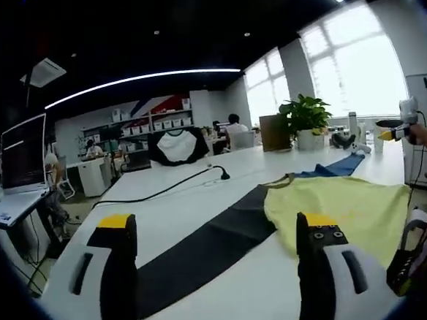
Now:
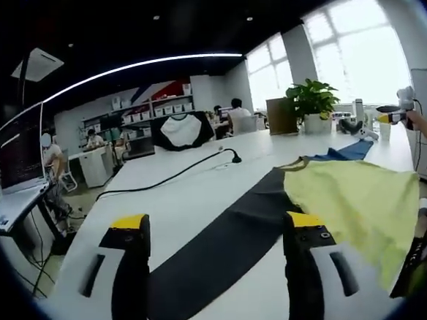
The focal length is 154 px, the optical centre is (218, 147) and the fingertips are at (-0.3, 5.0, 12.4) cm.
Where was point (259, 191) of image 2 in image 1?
[240, 207]
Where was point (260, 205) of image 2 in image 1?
[238, 221]
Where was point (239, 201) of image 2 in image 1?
[219, 216]
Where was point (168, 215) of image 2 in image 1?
[156, 225]
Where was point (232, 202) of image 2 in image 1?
[213, 217]
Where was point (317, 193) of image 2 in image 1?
[296, 210]
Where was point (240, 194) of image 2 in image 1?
[222, 210]
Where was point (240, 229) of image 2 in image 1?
[217, 242]
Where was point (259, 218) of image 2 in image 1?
[235, 232]
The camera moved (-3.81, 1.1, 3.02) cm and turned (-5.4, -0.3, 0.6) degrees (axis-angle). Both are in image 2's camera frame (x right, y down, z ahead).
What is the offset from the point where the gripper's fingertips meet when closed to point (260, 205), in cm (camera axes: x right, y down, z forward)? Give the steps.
Same point in image 1: (238, 221)
Lens distortion: too large to triangulate
Estimated depth ≈ 28.4 cm
Right of the camera ≈ 8.5 cm
Down from the camera ≈ 11.7 cm
Offset = (right, down, depth) - fingertips = (8.5, 11.7, 28.4) - (-0.3, 5.0, 12.4) = (8.8, 6.7, 16.0) cm
Is that point where the fingertips would close? no
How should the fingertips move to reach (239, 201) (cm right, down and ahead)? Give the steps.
Same point in image 1: (219, 216)
Lens distortion: small
With the camera's turn undone = (219, 216) rotated by (5.4, 0.3, -0.6) degrees = (220, 199)
Disparity in x = 220 - 239 = -19 px
Pixels from centre = 220 - 218 = 2 px
Depth = (focal length × move right - pixels from centre × move ahead) / disparity = (154 × (-3.81) - 2 × 3.02) / (-19) = (-586.74 - 6.04) / (-19) = -592.78 / (-19) = 31.2 cm
Right of the camera ≈ 4.5 cm
Down from the camera ≈ 11.6 cm
Offset = (right, down, depth) - fingertips = (4.5, 11.6, 31.2) - (-0.3, 5.0, 12.4) = (4.8, 6.6, 18.8) cm
Is that point where the fingertips would close? no
